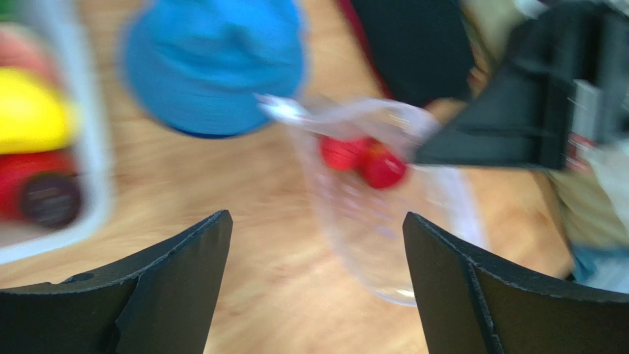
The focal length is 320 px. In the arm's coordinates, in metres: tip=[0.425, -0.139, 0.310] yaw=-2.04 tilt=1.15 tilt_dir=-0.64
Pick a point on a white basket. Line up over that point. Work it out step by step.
White basket: pixel (92, 169)
Where the gripper would land: (240, 245)
Gap right in the picture ≈ -0.147 m
Gap up in the picture ≈ 0.058 m
Picture right, in the arm's axes = (cos(yaw), sin(yaw)) = (cos(-2.04), sin(-2.04)) = (-0.452, -0.892)
Picture up, in the arm's axes = (-sin(yaw), cos(yaw)) = (0.892, -0.452)
Move = gap right · picture right + gap up · picture up = -0.147 · (-0.452, -0.892) + 0.058 · (0.892, -0.452) = (0.118, 0.105) m
Target = tip + move = (0.425, -0.139) + (0.118, 0.105) = (0.543, -0.034) m
Length of the move = √(0.118² + 0.105²) = 0.158 m
Lined up already (within 0.02 m)? 0.158 ≥ 0.02, so no
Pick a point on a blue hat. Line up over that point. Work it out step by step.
Blue hat: pixel (214, 66)
Where the gripper would land: (240, 245)
Gap right in the picture ≈ -0.054 m
Gap up in the picture ≈ 0.201 m
Picture right, in the arm's axes = (cos(yaw), sin(yaw)) = (cos(-2.04), sin(-2.04)) = (-0.452, -0.892)
Picture up, in the arm's axes = (-sin(yaw), cos(yaw)) = (0.892, -0.452)
Move = gap right · picture right + gap up · picture up = -0.054 · (-0.452, -0.892) + 0.201 · (0.892, -0.452) = (0.204, -0.043) m
Target = tip + move = (0.425, -0.139) + (0.204, -0.043) = (0.629, -0.182) m
Length of the move = √(0.204² + (-0.043)²) = 0.208 m
Lined up already (within 0.02 m)? 0.208 ≥ 0.02, so no
